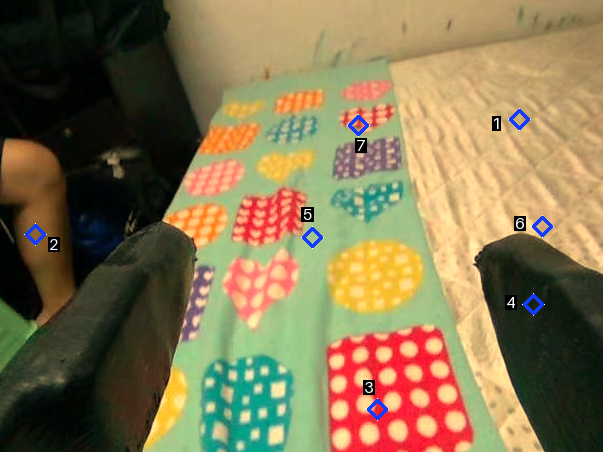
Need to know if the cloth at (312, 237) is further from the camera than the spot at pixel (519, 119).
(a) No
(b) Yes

a

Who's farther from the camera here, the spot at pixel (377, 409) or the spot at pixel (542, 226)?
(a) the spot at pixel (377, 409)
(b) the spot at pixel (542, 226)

b

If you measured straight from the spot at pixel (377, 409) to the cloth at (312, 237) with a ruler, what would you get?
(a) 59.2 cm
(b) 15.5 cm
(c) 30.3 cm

c

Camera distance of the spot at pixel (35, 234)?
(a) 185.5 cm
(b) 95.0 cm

b

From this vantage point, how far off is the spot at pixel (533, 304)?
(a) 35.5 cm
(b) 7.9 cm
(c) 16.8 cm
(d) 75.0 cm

b

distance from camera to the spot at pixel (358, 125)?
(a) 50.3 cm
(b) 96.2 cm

b

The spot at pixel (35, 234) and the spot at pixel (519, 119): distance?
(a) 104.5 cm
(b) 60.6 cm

a

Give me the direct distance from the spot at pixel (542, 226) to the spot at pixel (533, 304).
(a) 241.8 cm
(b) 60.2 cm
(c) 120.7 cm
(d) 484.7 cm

b

